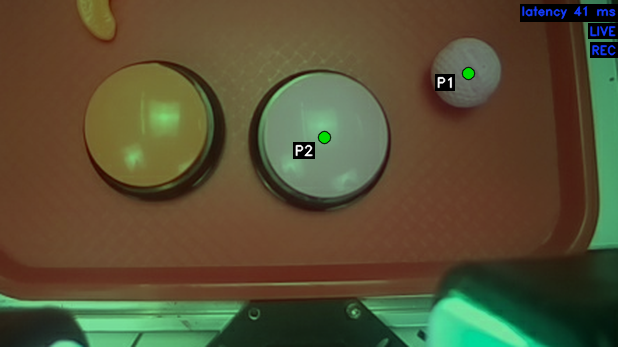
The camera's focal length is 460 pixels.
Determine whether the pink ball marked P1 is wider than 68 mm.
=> No
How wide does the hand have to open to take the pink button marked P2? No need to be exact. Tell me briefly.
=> Something like 81 mm.
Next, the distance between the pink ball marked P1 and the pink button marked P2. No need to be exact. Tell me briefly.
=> Around 91 mm, point to point.
